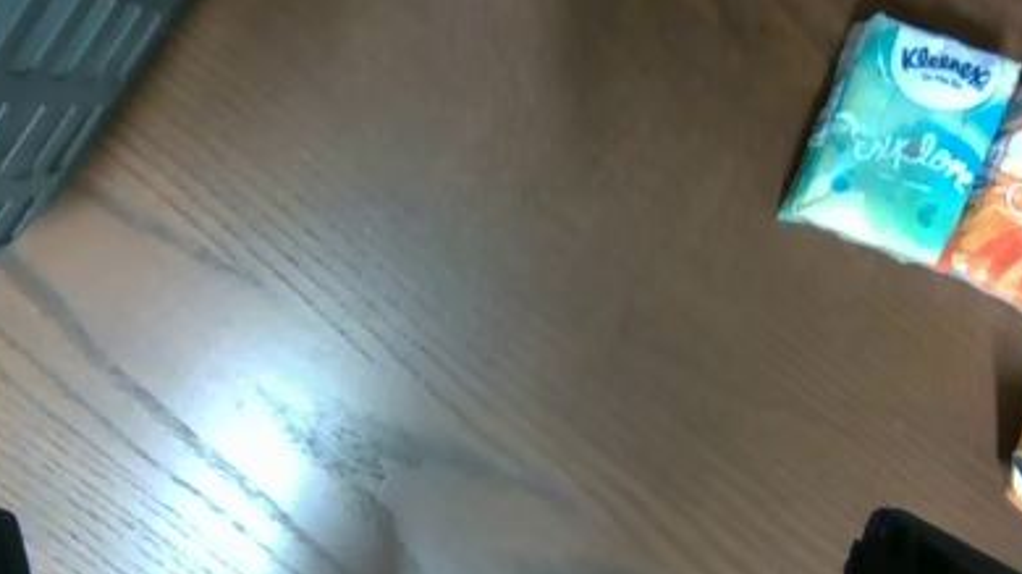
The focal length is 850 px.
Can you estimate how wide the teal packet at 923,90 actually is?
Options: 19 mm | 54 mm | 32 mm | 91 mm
54 mm
